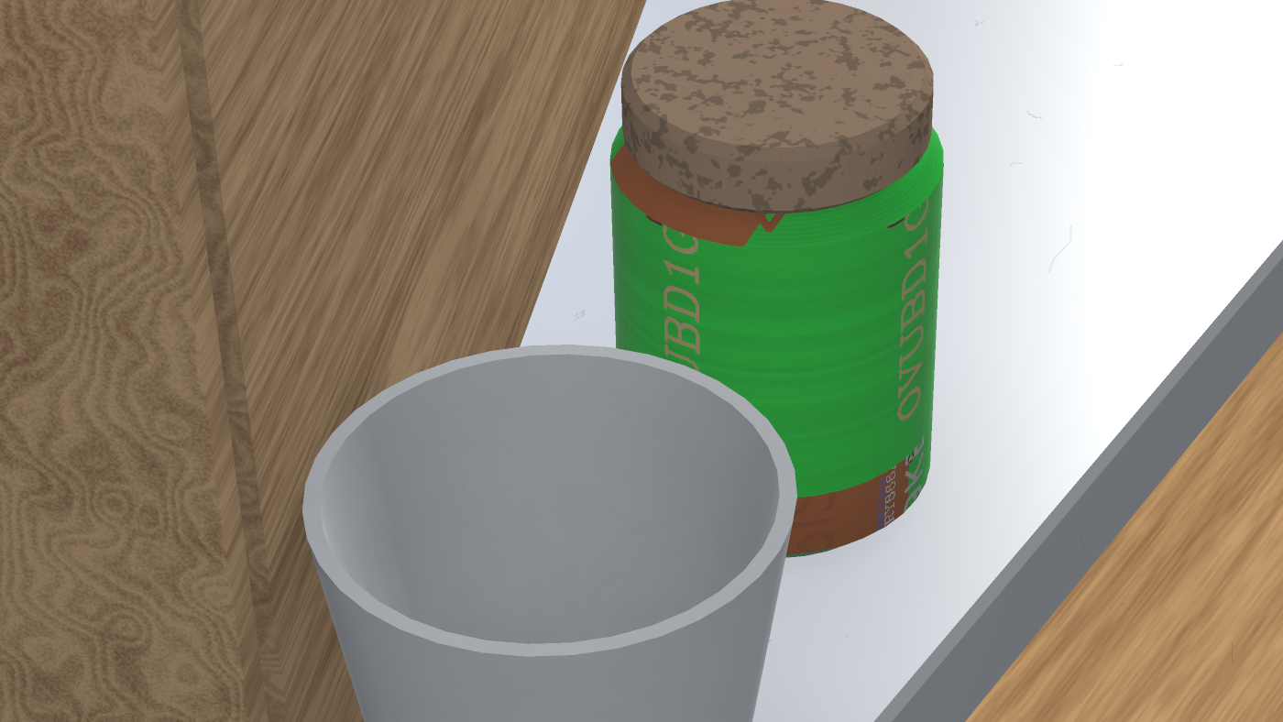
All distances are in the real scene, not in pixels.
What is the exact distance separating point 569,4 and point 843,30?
0.126 metres

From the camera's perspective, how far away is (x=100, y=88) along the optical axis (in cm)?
44.1

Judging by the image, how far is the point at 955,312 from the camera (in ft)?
2.301

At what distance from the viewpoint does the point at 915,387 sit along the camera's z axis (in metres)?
0.617

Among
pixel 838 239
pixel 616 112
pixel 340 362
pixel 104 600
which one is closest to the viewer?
pixel 104 600

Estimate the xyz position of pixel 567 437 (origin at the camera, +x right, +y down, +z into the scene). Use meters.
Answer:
(-0.014, 0.014, 0.554)

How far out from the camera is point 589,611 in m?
0.571

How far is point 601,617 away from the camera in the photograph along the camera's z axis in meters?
0.571

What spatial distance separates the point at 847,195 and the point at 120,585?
162mm

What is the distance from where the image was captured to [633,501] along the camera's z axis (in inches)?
21.95

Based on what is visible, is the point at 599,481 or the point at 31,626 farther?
the point at 599,481

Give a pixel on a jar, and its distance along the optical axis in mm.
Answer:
[790,239], 579 mm

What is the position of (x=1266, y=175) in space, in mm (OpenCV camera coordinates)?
(154, -46, 745)

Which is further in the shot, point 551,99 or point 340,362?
point 551,99

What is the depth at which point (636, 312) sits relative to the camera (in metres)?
0.607

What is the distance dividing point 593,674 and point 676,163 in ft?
0.424

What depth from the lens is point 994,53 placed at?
79.5cm

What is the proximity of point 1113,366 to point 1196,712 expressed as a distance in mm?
1042
